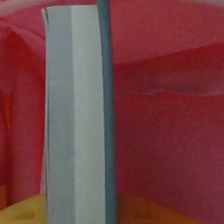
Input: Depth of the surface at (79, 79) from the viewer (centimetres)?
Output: 6.5 cm.
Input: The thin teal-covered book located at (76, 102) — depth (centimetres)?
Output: 6.5 cm.
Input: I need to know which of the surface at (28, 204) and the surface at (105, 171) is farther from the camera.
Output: The surface at (28, 204).
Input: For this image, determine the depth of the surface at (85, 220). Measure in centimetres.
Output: 6.3 cm.
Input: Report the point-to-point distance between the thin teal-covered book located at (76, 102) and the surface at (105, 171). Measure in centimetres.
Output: 1.2 cm.
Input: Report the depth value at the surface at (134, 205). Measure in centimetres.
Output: 8.7 cm.
